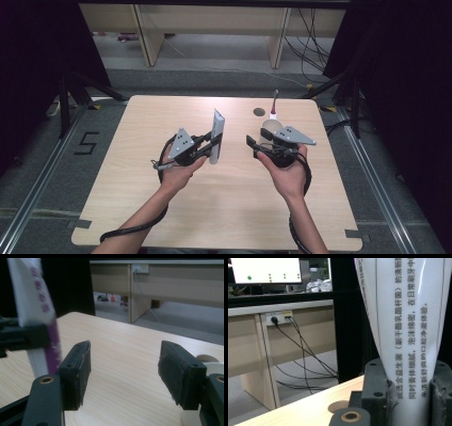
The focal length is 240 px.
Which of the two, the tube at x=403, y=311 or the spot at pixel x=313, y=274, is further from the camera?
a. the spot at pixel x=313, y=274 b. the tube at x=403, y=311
a.
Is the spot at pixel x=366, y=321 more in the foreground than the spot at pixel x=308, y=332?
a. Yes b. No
a.
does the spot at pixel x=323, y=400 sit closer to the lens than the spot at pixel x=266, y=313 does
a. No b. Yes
b.
